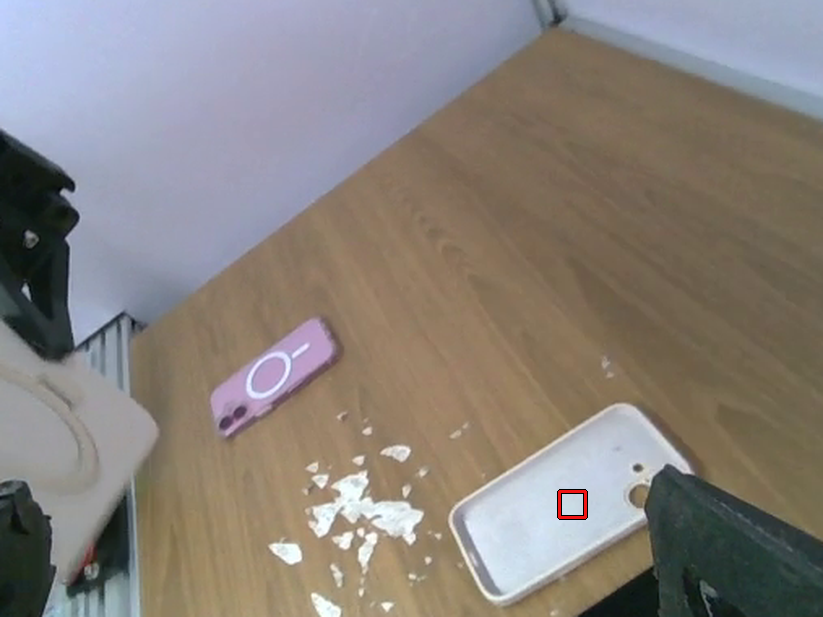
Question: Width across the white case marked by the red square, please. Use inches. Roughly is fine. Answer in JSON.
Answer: {"answer_in": 3}

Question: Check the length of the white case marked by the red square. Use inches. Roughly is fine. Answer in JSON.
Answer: {"answer_in": 6}

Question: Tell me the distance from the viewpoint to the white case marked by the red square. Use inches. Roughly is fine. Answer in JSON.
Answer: {"answer_in": 16}

